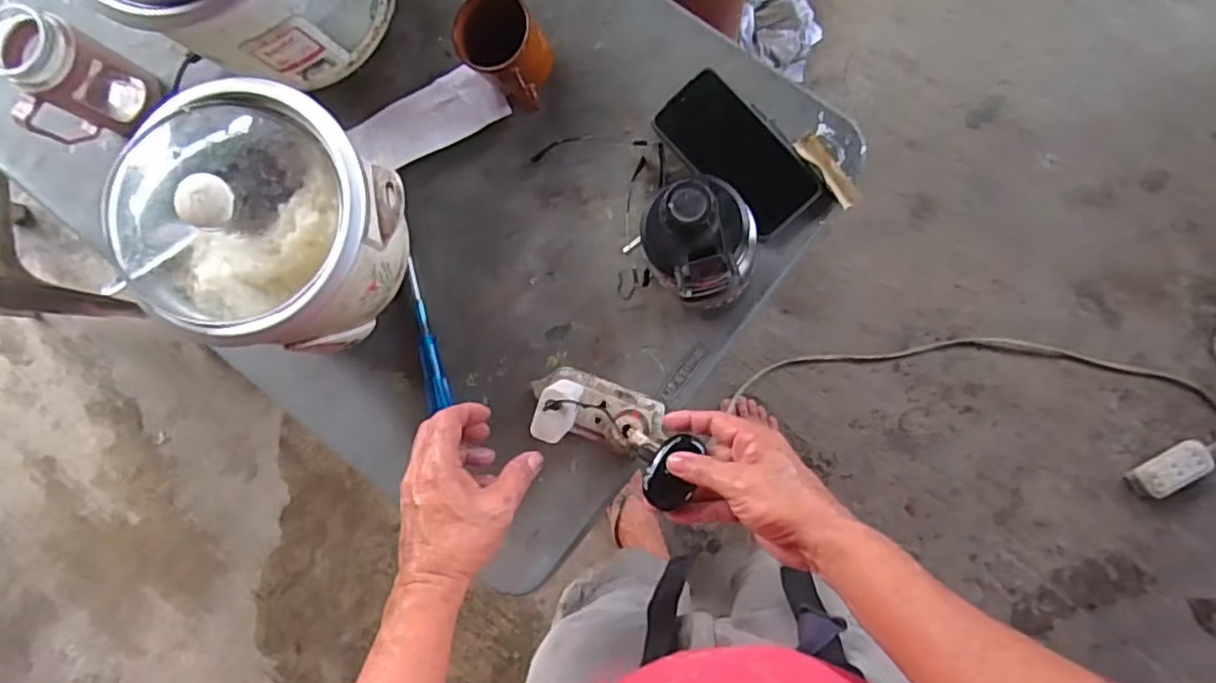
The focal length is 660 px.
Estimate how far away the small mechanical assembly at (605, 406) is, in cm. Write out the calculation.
Edge pixels: (533, 393), (665, 413)
Actual size across the view ≈ 12.4 cm
Apparent size = √((665 − 533)² + (413 − 393)²) = 134 px
Distance from the camera = focal length × actual size ÷ apparent size = 660 × 12.4 ÷ 134 = 61.1 cm
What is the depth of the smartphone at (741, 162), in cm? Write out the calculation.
Edge pixels: (676, 92), (800, 215)
Actual size across the view ≈ 17.3 cm
Apparent size = √((800 − 676)² + (215 − 92)²) = 175 px
Distance from the camera = focal length × actual size ÷ apparent size = 660 × 17.3 ÷ 175 = 65.2 cm
